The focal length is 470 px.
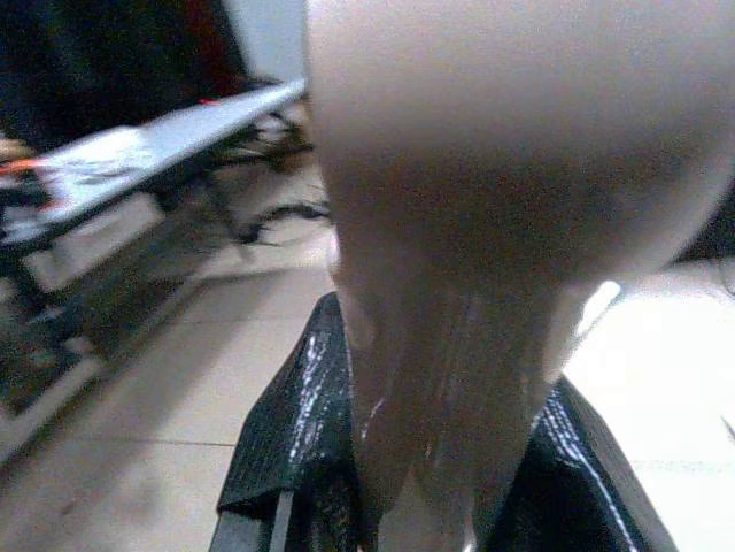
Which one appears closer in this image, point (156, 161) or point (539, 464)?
point (539, 464)

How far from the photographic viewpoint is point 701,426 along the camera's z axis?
85.6 centimetres

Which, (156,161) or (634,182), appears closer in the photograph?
(634,182)

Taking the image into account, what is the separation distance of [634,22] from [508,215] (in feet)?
0.08

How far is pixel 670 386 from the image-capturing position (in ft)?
3.06

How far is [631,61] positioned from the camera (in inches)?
1.85

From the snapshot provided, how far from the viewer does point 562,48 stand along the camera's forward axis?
4.7 cm

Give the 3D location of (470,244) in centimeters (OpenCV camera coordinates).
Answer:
(1.0, -0.3, 4.9)

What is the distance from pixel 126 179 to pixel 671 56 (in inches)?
37.90

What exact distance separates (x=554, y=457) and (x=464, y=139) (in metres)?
0.04

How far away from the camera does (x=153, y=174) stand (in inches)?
35.59

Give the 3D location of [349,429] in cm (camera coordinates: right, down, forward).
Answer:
(-0.3, 1.9, 5.7)

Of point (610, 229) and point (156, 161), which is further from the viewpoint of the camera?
point (156, 161)

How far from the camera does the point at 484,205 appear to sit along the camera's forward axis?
48 mm

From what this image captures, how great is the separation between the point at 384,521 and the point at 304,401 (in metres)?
0.02

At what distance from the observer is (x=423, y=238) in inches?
1.99

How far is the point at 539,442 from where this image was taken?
0.194ft

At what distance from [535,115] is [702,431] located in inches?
40.86

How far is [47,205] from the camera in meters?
0.79

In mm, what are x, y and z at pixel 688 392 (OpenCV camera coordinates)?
(624, 229, 913)
